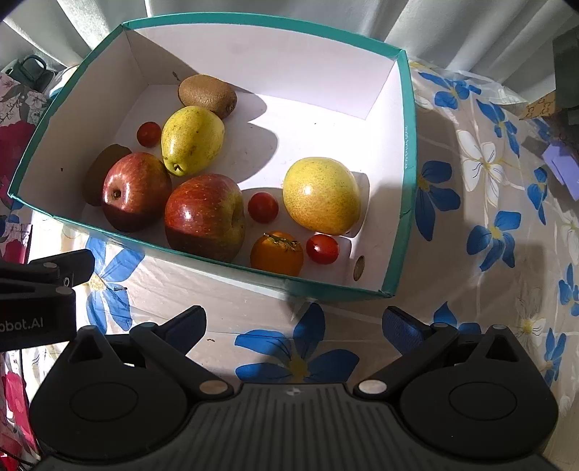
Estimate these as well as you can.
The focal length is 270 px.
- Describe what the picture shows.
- A black gripper is seen from above beside a teal-rimmed white box of assorted fruit-like items resting on a cloth printed with blue flowers.
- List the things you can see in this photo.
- A white box with a teal rim, several red, yellow, brown and orange fruits, small red cherry-tomato-like items, a floral cloth and a black gripper.
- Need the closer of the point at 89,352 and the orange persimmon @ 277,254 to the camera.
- The nearer one is the point at 89,352.
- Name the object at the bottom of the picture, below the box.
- a black two-fingered gripper
